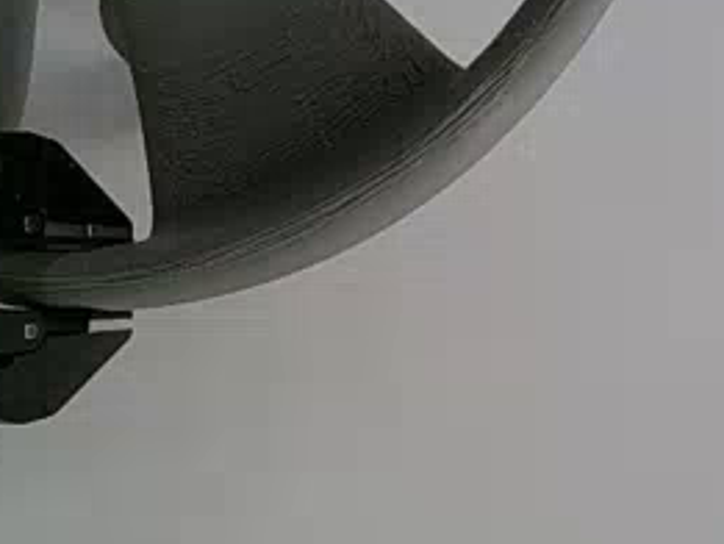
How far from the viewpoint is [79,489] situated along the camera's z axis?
0.326m

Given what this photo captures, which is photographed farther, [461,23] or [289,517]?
[461,23]

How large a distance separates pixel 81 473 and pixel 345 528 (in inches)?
5.80

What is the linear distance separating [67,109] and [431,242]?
0.220 metres

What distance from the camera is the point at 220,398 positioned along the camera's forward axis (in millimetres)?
333

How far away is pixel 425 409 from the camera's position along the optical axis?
0.337 metres

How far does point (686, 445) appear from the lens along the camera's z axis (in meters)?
0.342

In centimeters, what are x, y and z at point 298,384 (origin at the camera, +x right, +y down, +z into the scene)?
(-3.6, 6.3, 33.5)

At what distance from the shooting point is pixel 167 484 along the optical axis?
328 millimetres

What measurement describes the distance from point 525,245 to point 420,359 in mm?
90

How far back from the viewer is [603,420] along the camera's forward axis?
1.117ft

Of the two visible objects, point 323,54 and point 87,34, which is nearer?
point 323,54

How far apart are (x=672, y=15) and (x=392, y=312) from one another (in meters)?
0.251

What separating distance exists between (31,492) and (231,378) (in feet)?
0.405

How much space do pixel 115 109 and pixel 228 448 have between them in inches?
7.92

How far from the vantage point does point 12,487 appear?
1.065 ft

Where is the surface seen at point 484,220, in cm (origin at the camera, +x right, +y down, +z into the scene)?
(7.1, -3.0, 34.7)

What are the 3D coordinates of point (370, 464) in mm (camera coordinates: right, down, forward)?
(5, 108, 333)

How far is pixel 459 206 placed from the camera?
13.65 inches

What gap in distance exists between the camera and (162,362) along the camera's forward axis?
333mm
